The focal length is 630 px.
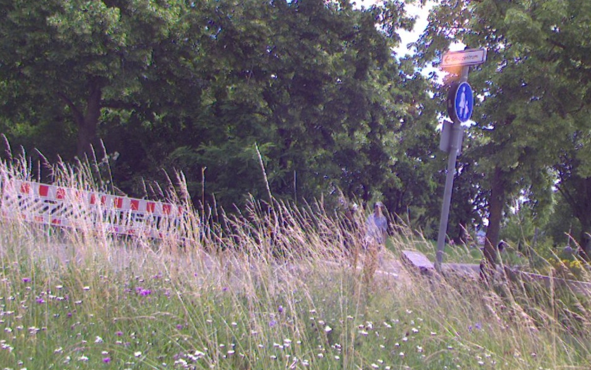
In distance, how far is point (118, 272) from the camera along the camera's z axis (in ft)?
16.0

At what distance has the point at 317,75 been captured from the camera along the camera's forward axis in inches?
721

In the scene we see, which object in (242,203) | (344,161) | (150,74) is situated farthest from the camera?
(344,161)

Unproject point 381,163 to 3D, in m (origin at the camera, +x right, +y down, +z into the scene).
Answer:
(2.74, -0.64, 19.58)

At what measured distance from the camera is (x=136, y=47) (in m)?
17.1

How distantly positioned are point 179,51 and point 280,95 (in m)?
3.50

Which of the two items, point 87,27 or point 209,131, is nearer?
point 87,27

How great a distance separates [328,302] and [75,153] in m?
15.6

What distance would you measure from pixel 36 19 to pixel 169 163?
15.2ft

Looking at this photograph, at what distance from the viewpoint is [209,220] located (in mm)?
18493

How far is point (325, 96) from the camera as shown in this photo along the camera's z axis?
21.3 m

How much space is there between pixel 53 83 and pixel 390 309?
46.0 ft

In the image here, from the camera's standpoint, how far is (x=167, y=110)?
1758 cm

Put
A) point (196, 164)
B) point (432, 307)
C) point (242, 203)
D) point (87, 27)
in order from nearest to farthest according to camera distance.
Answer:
1. point (432, 307)
2. point (87, 27)
3. point (242, 203)
4. point (196, 164)

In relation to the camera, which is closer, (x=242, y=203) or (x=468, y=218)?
(x=242, y=203)

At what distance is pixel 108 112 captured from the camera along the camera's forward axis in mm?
20160

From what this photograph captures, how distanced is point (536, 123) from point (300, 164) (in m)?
11.3

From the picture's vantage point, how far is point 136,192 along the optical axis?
17.2 meters

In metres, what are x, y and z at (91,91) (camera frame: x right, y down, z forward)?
(-5.91, -2.60, 19.27)

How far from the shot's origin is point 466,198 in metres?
47.4

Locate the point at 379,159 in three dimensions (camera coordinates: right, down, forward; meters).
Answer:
(2.73, -0.79, 20.23)

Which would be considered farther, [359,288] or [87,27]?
[87,27]

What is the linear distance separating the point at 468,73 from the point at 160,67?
1239 centimetres
